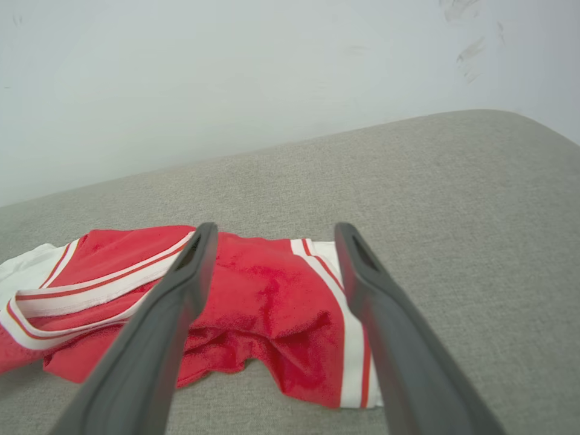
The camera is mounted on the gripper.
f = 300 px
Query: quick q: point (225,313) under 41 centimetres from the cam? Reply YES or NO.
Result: YES.
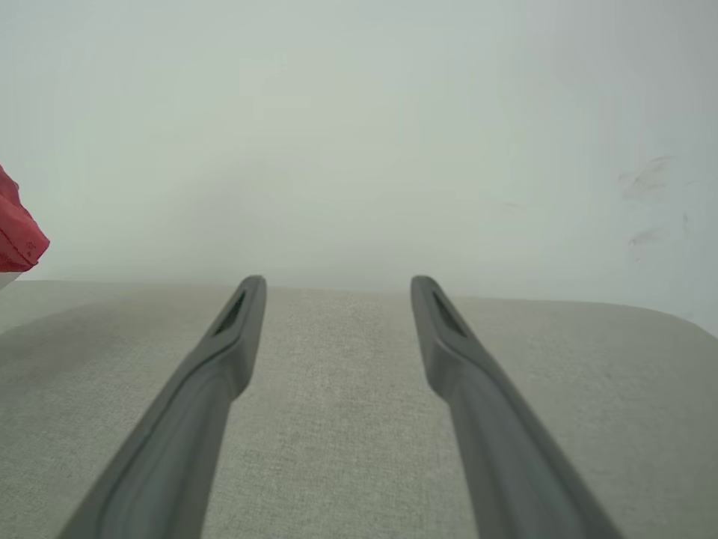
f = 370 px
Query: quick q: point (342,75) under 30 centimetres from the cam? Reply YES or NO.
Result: NO.
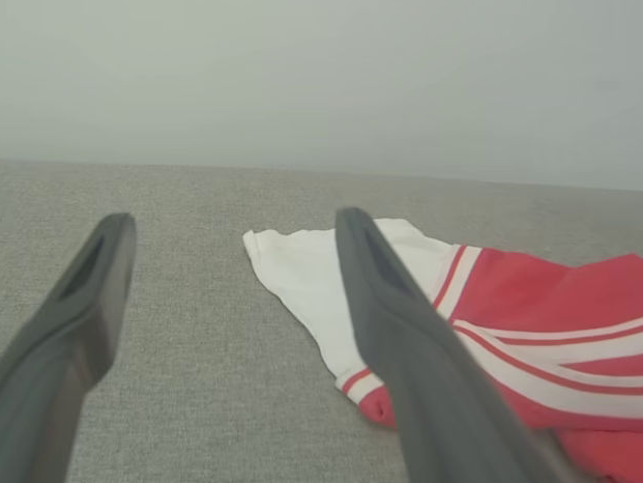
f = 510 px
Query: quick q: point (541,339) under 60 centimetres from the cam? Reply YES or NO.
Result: YES.
